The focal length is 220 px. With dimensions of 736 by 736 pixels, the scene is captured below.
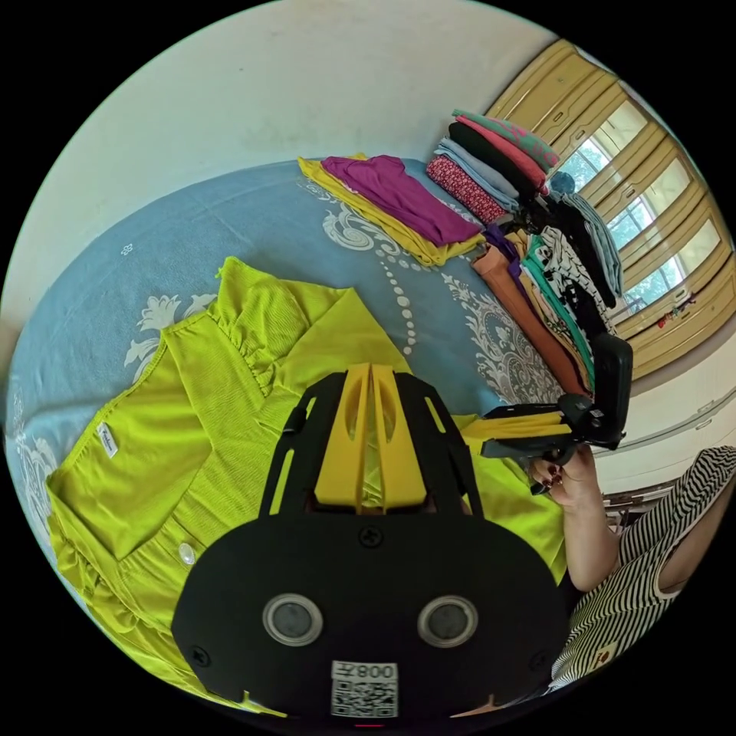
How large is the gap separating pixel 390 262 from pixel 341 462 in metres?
0.355

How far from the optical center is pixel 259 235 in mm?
265

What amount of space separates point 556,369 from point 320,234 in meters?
0.607

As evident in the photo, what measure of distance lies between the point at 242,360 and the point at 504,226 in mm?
894

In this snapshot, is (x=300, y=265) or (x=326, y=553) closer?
(x=326, y=553)

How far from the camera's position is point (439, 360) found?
0.991 feet

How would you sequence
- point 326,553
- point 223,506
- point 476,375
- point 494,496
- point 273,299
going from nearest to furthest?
point 326,553, point 223,506, point 273,299, point 494,496, point 476,375

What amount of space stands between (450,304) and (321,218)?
28.1 centimetres

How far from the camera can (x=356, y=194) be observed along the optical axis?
0.373m

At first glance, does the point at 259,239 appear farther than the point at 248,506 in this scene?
Yes

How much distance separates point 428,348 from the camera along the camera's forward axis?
303mm

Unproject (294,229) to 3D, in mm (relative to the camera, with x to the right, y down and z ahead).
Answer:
(-123, -236, 293)

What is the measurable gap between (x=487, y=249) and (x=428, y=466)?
552 mm

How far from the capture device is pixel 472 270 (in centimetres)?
44.5

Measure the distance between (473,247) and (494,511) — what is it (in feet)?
1.987

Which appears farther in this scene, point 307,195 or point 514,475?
point 307,195

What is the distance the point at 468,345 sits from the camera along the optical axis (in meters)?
0.339

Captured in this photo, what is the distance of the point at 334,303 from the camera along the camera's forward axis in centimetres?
26.5

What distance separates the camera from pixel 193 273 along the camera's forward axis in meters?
0.209

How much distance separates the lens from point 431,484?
0.064m

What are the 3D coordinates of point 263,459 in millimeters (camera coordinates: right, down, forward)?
(-99, 79, 177)

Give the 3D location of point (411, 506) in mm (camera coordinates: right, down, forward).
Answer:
(13, 42, 61)

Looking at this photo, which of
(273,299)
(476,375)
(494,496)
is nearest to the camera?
(273,299)
